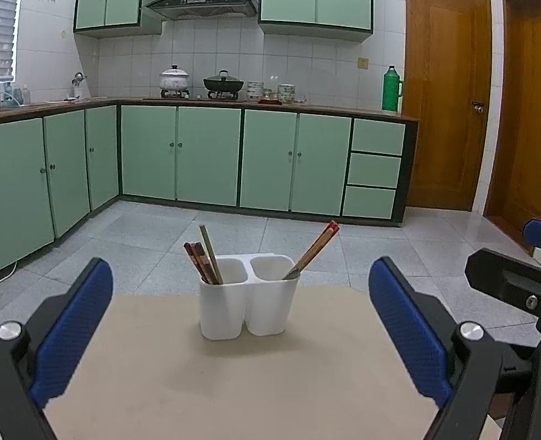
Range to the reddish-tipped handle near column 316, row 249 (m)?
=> 0.491 metres
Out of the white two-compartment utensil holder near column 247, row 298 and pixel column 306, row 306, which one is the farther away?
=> pixel column 306, row 306
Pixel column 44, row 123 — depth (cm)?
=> 142.0 centimetres
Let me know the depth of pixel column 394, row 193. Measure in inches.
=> 90.1 inches
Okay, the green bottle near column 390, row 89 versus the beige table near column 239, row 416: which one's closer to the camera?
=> the beige table
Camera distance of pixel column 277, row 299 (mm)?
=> 514 millimetres
